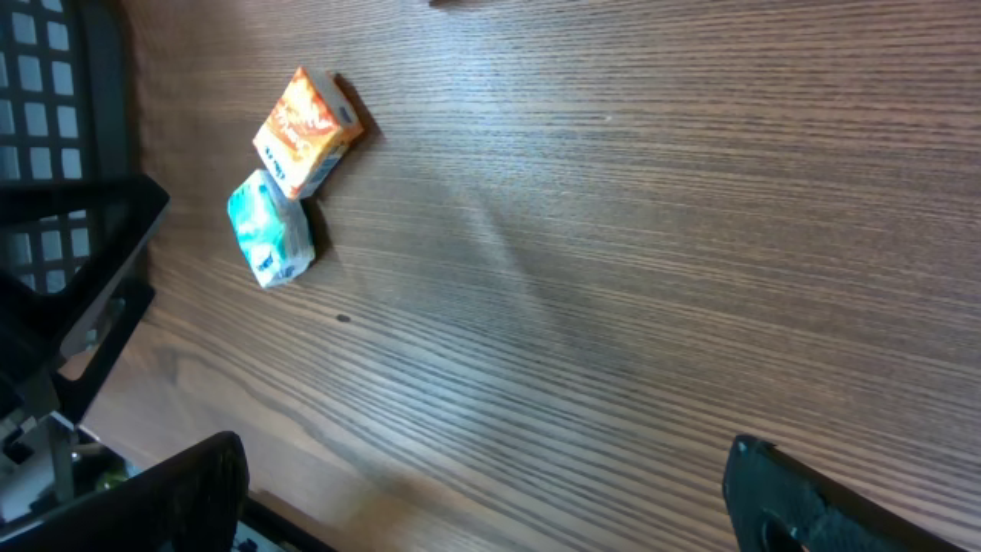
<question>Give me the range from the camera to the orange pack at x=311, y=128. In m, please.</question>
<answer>0.309 m.</answer>
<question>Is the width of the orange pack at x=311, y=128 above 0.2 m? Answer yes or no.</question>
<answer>No.</answer>
